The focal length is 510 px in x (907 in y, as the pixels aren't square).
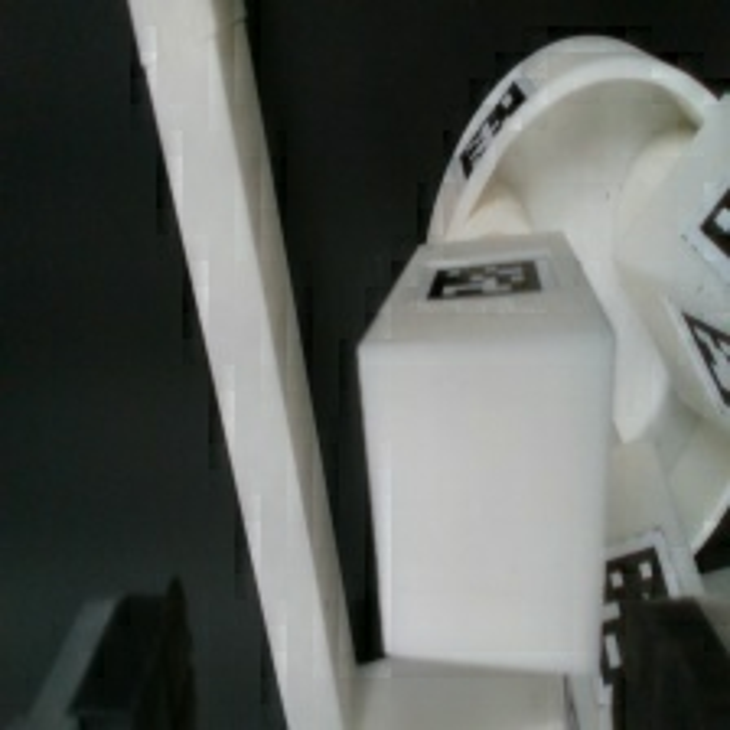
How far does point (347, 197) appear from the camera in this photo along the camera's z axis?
0.18 m

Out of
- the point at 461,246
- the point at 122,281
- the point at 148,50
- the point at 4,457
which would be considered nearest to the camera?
the point at 461,246

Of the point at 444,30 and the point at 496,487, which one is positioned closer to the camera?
the point at 496,487

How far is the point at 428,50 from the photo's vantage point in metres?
0.16

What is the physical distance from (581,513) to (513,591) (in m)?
0.01

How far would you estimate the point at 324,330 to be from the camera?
0.19 meters

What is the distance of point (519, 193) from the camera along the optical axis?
160mm

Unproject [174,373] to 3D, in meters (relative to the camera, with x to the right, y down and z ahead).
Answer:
(-0.074, 0.003, 0.195)

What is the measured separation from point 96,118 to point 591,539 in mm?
170

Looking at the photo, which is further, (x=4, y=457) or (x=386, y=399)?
(x=4, y=457)

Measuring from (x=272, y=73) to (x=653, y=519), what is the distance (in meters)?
0.14

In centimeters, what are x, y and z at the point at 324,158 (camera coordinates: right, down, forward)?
(-1.5, -3.8, 17.3)

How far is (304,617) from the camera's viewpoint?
17.9 centimetres

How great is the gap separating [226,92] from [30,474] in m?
0.14

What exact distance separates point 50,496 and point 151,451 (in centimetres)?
4.6

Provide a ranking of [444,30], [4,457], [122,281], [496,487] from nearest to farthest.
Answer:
[496,487] → [444,30] → [122,281] → [4,457]

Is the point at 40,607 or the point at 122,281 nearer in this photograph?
the point at 122,281

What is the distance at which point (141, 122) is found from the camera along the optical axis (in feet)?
0.57

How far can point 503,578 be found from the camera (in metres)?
0.08

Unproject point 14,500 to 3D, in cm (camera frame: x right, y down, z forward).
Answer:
(-14.7, 3.3, 21.2)

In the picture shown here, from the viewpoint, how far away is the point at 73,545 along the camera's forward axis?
0.22 m

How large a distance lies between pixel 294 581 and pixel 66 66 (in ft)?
0.40

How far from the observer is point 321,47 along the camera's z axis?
16.5cm
